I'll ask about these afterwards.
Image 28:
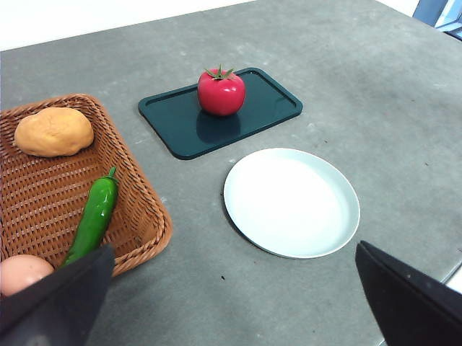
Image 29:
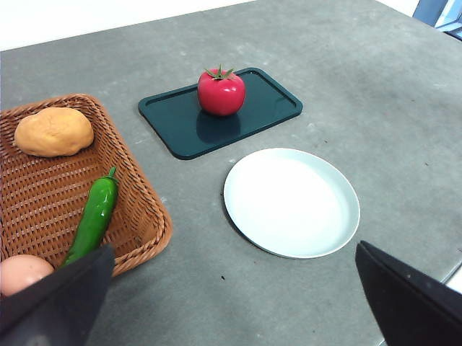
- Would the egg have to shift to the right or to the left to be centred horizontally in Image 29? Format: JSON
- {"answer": "right"}
